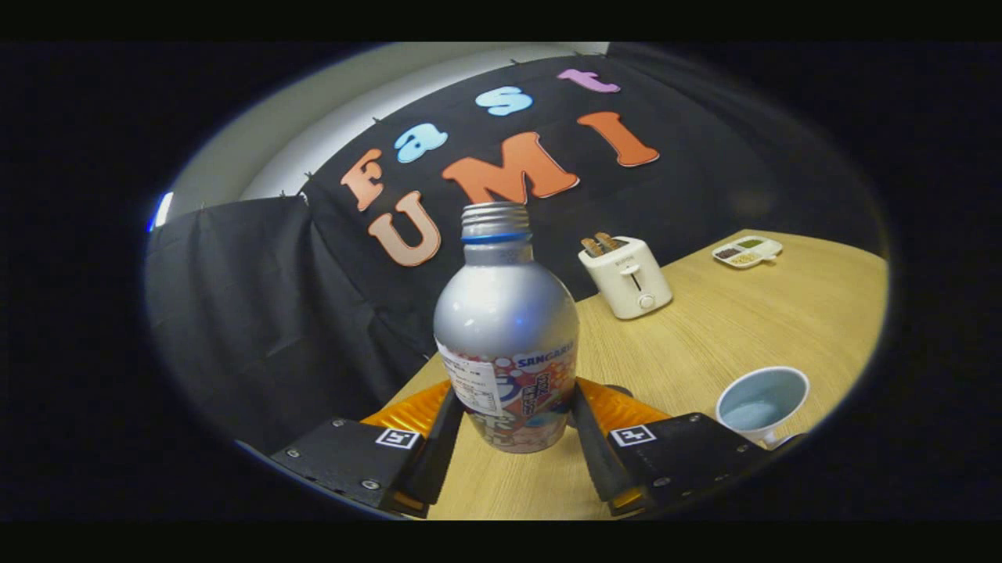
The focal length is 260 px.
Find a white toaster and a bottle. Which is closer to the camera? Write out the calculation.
White toaster: at (624, 270), depth ≈ 43.4 cm
Bottle: at (506, 313), depth ≈ 8.8 cm
Comparison: 8.8 < 43.4
Closer to the camera: bottle
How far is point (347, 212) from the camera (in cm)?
107.7
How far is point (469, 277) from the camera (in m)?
0.097
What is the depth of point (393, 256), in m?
1.091
